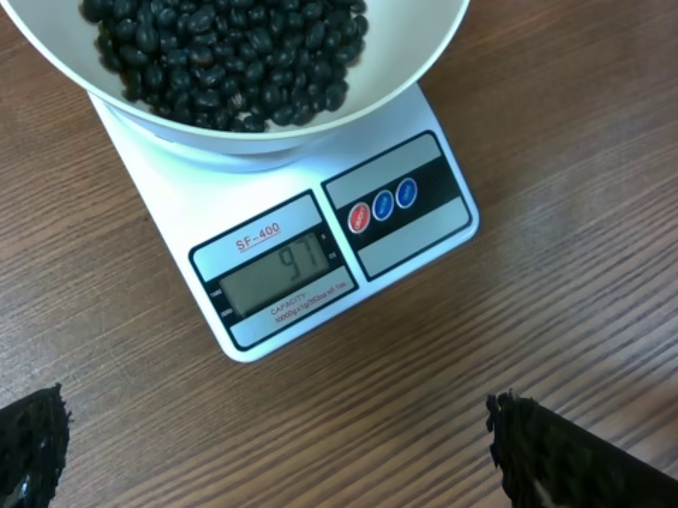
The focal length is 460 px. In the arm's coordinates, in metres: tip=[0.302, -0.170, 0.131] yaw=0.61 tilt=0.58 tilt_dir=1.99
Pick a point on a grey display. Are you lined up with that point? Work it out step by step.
Grey display: at (291, 267)
Going straight down, the gripper lands at: (255, 354)
Offset right in the picture ≈ 0.017 m
Offset up in the picture ≈ 0.042 m
Picture right, in the arm's axes = (cos(yaw), sin(yaw)) = (cos(0.61), sin(0.61)) = (0.820, 0.573)
Picture up, in the arm's axes = (-sin(yaw), cos(yaw)) = (-0.573, 0.820)
Move = offset right × picture right + offset up × picture up = 0.017 × (0.820, 0.573) + 0.042 × (-0.573, 0.820) = (-0.010, 0.044) m
Target = tip + move = (0.302, -0.170) + (-0.010, 0.044) = (0.292, -0.126) m
Distance to move = √((-0.010)² + 0.044²) = 0.045 m
Lined up (within 0.02 m)? 0.045 ≥ 0.02, so no
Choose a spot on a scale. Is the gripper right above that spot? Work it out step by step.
Scale: at (297, 237)
Going straight down, the gripper lands at: (255, 354)
Offset right in the picture ≈ 0.020 m
Offset up in the picture ≈ 0.056 m
Picture right, in the arm's axes = (cos(yaw), sin(yaw)) = (cos(0.61), sin(0.61)) = (0.820, 0.573)
Picture up, in the arm's axes = (-sin(yaw), cos(yaw)) = (-0.573, 0.820)
Move = offset right × picture right + offset up × picture up = 0.020 × (0.820, 0.573) + 0.056 × (-0.573, 0.820) = (-0.016, 0.057) m
Target = tip + move = (0.302, -0.170) + (-0.016, 0.057) = (0.286, -0.113) m
Distance to move = √((-0.016)² + 0.057²) = 0.059 m
Lined up (within 0.02 m)? 0.059 ≥ 0.02, so no
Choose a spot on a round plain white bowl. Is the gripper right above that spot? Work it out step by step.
Round plain white bowl: at (413, 23)
Going straight down, the gripper lands at: (255, 354)
Offset right in the picture ≈ 0.057 m
Offset up in the picture ≈ 0.136 m
Picture right, in the arm's axes = (cos(yaw), sin(yaw)) = (cos(0.61), sin(0.61)) = (0.820, 0.573)
Picture up, in the arm's axes = (-sin(yaw), cos(yaw)) = (-0.573, 0.820)
Move = offset right × picture right + offset up × picture up = 0.057 × (0.820, 0.573) + 0.136 × (-0.573, 0.820) = (-0.031, 0.144) m
Target = tip + move = (0.302, -0.170) + (-0.031, 0.144) = (0.271, -0.026) m
Distance to move = √((-0.031)² + 0.144²) = 0.147 m
Lined up (within 0.02 m)? 0.147 ≥ 0.02, so no
